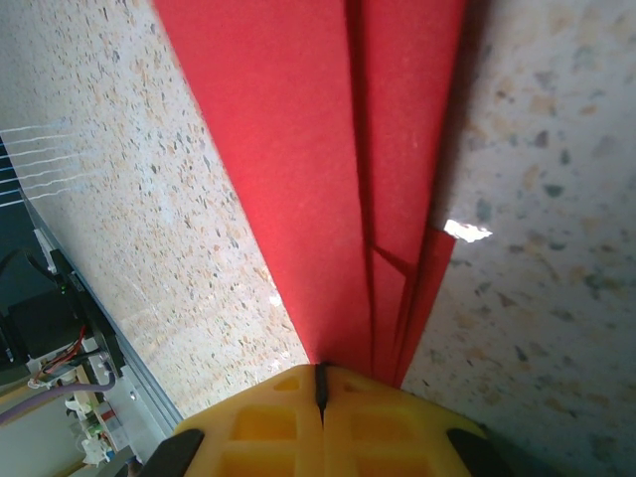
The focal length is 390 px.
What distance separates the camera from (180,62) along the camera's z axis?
83 millimetres

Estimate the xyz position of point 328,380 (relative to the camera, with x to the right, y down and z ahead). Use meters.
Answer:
(0.002, 0.028, 0.080)

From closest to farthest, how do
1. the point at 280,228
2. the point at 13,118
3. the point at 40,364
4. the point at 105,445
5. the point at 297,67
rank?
the point at 297,67 < the point at 280,228 < the point at 13,118 < the point at 40,364 < the point at 105,445

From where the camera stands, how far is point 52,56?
18.3 centimetres

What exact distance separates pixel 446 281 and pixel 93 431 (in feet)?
8.45

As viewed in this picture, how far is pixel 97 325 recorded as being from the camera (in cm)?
38.0

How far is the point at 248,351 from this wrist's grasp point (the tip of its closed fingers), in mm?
44

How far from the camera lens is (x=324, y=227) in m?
0.07

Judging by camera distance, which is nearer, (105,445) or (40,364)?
(40,364)

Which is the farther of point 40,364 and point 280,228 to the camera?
point 40,364

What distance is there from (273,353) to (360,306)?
0.05 metres

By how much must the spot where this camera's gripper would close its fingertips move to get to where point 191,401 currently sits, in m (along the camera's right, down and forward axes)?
(-0.076, 0.058, 0.131)

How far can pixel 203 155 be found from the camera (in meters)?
0.10

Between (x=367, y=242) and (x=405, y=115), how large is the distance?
0.02m

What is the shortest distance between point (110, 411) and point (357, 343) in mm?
899

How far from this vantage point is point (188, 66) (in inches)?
3.22

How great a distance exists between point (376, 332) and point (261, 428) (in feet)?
0.09

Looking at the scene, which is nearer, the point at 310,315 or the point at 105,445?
the point at 310,315

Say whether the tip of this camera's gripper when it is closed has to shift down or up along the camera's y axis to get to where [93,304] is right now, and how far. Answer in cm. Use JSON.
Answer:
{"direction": "down", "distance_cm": 3.0}

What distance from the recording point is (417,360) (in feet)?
0.23

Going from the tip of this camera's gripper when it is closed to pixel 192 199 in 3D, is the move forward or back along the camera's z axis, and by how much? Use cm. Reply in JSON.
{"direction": "forward", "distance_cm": 2.6}

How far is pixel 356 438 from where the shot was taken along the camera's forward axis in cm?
6.1

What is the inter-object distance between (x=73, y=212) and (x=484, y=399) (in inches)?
12.84

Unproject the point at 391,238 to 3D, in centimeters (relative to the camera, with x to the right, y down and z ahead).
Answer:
(1.1, -0.1, 6.1)

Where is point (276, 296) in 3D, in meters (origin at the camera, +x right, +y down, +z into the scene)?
(-0.011, 0.014, 0.101)

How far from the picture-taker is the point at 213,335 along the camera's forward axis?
0.15 meters

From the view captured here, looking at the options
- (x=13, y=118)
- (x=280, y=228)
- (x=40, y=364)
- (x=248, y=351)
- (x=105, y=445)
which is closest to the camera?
(x=280, y=228)
